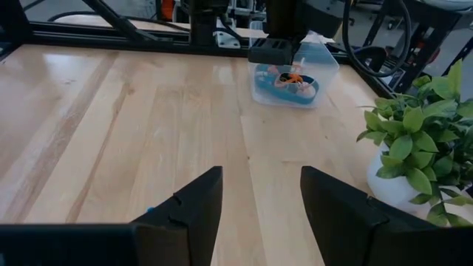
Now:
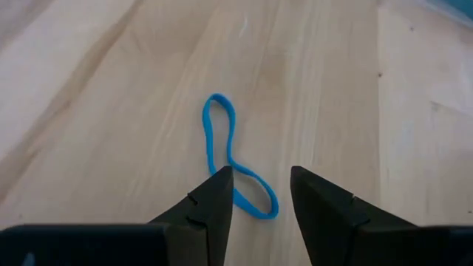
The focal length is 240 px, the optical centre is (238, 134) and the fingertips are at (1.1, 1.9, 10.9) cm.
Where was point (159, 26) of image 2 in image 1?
[109, 180]
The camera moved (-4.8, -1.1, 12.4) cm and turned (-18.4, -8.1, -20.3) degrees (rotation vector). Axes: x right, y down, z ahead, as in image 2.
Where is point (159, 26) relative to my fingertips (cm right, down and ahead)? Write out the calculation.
Same point in image 1: (109, 180)
Lens distortion: small
With the camera's turn undone = (109, 180) rotated by (18.4, 8.1, 20.3) degrees = (153, 63)
Shift in y = 63 - 26 = 37 px
Pixels from centre = 63 - 134 = -71 px
Depth = (focal length * move down - pixels from centre * move ahead) / shift = (240 * (-1.1) - (-71) * 12.4) / 37 = (-264 - (-880.4)) / 37 = 616.4 / 37 = 16.7 cm
Right of the camera = (x - centre x) * depth / focal length = (159 - 238) * 16.7 / 240 = -5.5 cm
Down from the camera = (y - centre y) * depth / focal length = (26 - 134) * 16.7 / 240 = -7.5 cm
From the fingertips = (right, down, depth) - fingertips = (-5.5, -7.5, 16.7) - (1.1, 1.9, 10.9) = (-6.6, -9.4, 5.8) cm
Would closing now pinch that exact spot? no
